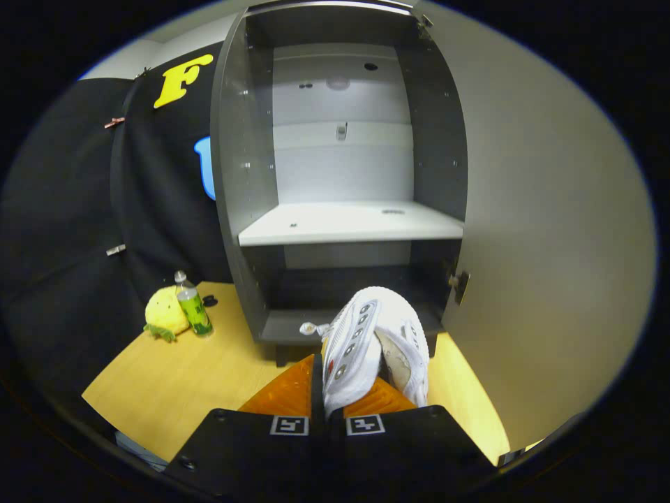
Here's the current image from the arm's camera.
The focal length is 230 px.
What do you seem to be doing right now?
You seem to be holding a white shoe in front of an open cabinet, probably to put it inside.

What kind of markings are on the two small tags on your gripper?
They have black-and-white square patterns, like fiducial markers.

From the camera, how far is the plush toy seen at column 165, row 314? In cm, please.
About 46.1 centimeters

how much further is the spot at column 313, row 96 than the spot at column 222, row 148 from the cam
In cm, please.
About 18.9 centimeters

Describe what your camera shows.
A gripper with orange fingers holds a white shoe before an open grey cabinet on a wooden surface, with a yellow object and a green-labelled bottle off to the left against black cloth.

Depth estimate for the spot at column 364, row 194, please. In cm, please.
About 53.3 centimeters

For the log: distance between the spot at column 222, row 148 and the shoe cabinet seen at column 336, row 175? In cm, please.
About 31.7 centimeters

